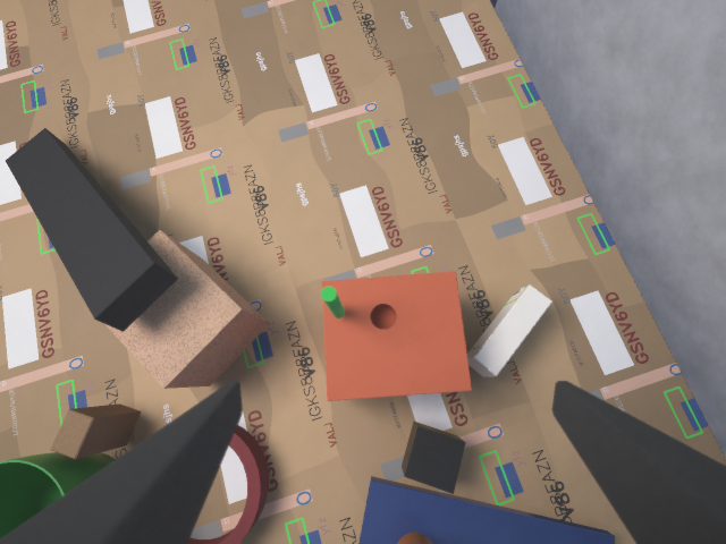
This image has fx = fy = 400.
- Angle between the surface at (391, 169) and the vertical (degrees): 90°
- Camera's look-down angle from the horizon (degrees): 75°
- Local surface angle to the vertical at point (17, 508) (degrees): 8°
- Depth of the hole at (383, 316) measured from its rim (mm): 14mm
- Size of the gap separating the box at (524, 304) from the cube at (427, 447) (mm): 50mm
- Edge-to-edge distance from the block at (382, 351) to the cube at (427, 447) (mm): 23mm
